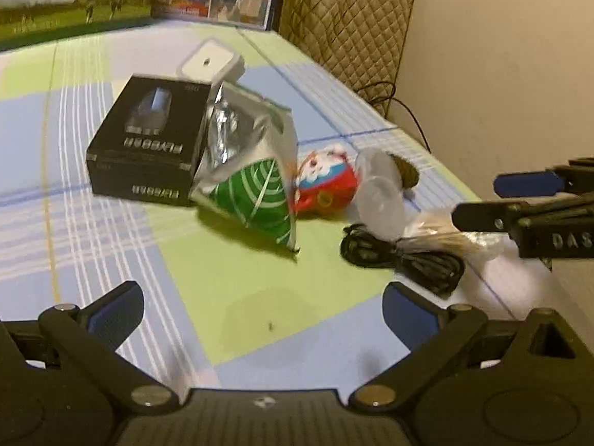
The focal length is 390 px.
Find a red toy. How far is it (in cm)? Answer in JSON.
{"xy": [325, 185], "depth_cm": 27.8}
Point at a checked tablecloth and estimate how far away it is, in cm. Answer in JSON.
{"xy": [16, 195], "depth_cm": 26.3}
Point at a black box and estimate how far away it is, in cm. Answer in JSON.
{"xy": [145, 144], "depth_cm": 26.7}
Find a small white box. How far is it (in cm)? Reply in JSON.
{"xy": [209, 64], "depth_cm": 39.7}
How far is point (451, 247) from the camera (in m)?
0.254
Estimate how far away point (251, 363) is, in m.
0.203
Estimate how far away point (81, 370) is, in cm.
6.6
